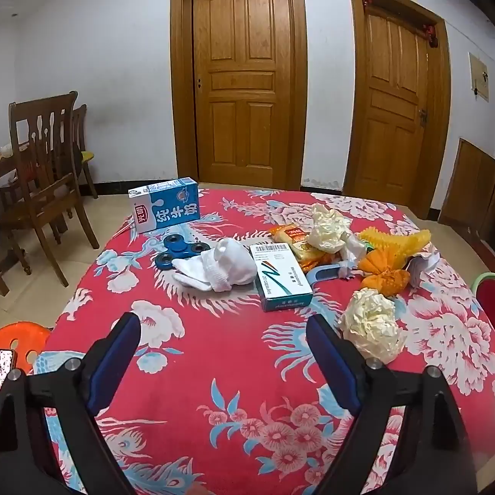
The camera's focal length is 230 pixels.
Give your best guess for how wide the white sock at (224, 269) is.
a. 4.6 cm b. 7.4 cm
a.

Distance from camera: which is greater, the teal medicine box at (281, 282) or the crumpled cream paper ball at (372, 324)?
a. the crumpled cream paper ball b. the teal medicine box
b.

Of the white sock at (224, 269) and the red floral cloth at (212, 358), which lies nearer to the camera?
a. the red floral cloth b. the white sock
a.

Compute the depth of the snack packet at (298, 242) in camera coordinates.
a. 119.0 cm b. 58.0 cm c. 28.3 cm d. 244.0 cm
c.

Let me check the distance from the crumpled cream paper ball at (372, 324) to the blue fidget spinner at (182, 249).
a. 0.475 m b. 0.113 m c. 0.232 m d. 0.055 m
c.

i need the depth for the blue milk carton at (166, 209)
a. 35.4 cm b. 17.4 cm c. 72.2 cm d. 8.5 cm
a.

